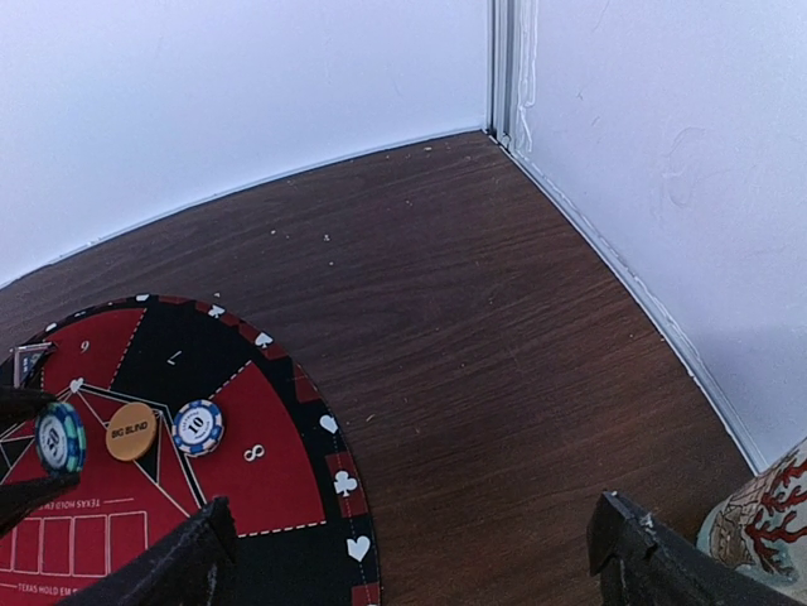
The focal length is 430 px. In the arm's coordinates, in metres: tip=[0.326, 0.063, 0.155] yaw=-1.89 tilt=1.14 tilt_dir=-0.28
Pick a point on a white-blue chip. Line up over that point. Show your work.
White-blue chip: pixel (197, 429)
Going straight down, the gripper lands at: (442, 574)
Offset right in the picture ≈ -0.159 m
Offset up in the picture ≈ 0.084 m
Picture right, in the arm's axes = (cos(yaw), sin(yaw)) = (cos(-1.89), sin(-1.89)) = (-0.314, -0.949)
Picture up, in the arm's axes = (-sin(yaw), cos(yaw)) = (0.949, -0.314)
Move = offset right * picture right + offset up * picture up = -0.159 * (-0.314, -0.949) + 0.084 * (0.949, -0.314) = (0.130, 0.125) m
New position = tip + move = (0.326, 0.063) + (0.130, 0.125) = (0.456, 0.188) m
Length of the move = sqrt(0.130^2 + 0.125^2) = 0.180 m
Already lined up (within 0.02 m)? 0.180 >= 0.02, so no
